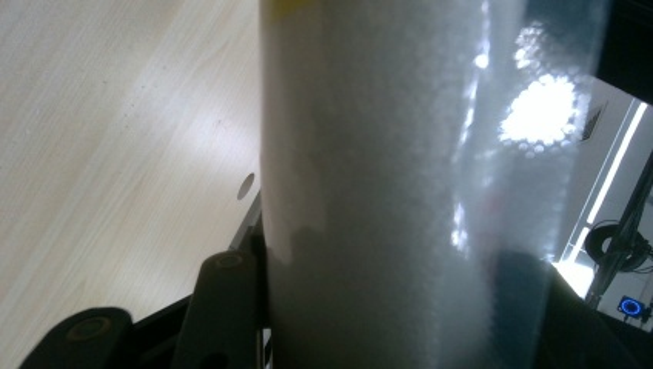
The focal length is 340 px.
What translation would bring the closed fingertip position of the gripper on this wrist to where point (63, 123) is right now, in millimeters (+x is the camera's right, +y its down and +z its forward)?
(-153, -40, 70)

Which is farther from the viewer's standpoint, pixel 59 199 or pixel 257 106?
pixel 257 106

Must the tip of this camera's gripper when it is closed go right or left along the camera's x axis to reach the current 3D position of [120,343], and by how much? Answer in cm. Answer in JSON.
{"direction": "left", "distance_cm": 4.4}

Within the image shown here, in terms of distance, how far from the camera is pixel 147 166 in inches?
10.63

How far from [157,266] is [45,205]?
0.194 m

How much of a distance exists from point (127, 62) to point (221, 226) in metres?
0.338

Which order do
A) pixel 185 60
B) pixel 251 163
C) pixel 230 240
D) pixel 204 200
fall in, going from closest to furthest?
pixel 185 60
pixel 204 200
pixel 251 163
pixel 230 240

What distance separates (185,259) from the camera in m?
0.437

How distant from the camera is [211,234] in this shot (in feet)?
1.592

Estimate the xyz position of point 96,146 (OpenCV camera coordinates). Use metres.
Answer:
(-0.146, -0.024, 0.211)

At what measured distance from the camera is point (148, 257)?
0.342 m

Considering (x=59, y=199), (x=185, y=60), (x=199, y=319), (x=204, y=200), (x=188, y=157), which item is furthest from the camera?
(x=204, y=200)

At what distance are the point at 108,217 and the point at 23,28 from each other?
0.489 feet

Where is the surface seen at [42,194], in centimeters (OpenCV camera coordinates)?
(-16.3, 0.6, 19.0)

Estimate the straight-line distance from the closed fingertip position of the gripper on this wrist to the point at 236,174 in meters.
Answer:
0.377

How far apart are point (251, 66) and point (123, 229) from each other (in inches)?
8.00

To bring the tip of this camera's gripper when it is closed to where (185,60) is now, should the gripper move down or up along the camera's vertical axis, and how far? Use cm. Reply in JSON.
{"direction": "up", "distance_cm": 10.1}

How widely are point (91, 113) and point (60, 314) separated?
16.8 cm

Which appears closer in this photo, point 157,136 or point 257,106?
point 157,136

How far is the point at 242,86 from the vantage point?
36.0 cm

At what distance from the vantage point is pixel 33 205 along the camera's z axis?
189 mm

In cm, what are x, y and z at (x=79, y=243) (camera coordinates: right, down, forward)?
(-17.7, 4.3, 23.8)

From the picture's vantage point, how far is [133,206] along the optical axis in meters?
0.278

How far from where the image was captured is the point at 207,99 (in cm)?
30.7

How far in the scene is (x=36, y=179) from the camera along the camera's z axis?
7.18 inches

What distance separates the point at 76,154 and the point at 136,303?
0.764 ft

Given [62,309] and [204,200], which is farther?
[204,200]
